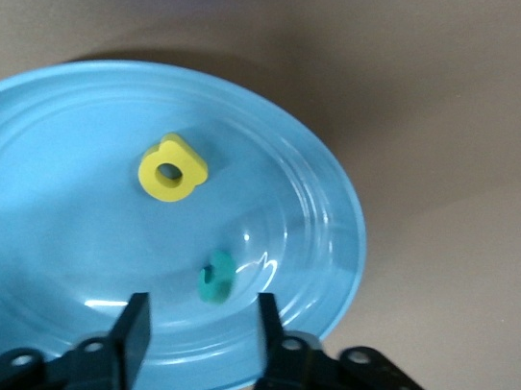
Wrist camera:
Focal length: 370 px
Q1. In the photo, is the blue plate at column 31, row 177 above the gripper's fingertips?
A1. Yes.

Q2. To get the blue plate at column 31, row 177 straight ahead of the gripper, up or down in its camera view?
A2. Up, toward the blue plate at column 31, row 177.

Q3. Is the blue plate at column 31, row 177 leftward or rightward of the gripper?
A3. It's left for the blue plate at column 31, row 177.

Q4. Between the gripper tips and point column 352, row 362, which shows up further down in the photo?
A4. In the photo, point column 352, row 362 appears further down.

